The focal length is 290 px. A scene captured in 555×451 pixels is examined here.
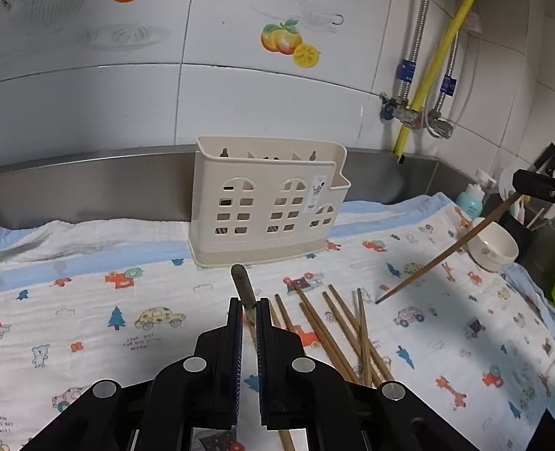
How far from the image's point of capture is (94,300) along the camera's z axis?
0.838 feet

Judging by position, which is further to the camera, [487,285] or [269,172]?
[487,285]

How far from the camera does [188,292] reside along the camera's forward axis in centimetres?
30.3

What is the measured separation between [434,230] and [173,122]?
0.540 m

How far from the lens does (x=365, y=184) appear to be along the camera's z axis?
0.564 metres

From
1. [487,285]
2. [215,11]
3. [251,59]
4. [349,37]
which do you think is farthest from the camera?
[487,285]

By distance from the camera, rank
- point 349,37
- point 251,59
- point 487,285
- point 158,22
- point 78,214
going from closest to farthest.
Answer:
1. point 158,22
2. point 78,214
3. point 251,59
4. point 349,37
5. point 487,285

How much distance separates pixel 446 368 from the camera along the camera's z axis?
0.908 feet

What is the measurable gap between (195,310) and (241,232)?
10.2cm

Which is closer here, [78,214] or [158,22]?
[158,22]

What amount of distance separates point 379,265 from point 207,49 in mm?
382

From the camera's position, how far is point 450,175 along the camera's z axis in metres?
0.643

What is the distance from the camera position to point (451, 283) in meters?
0.421

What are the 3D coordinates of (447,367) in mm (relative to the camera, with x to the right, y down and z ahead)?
(209, 166, 278)

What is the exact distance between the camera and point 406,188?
0.654 meters

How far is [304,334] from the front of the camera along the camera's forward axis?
0.953 feet

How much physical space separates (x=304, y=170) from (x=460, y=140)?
562 mm

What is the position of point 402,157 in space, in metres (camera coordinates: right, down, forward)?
(0.269, -0.145, 0.579)

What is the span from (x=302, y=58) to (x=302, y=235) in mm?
253

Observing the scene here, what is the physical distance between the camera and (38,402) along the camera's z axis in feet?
0.483

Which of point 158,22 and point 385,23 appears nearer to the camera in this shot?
point 158,22

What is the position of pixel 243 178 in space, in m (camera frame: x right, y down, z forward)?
(-0.033, -0.047, 0.287)

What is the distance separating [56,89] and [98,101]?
5.7 cm
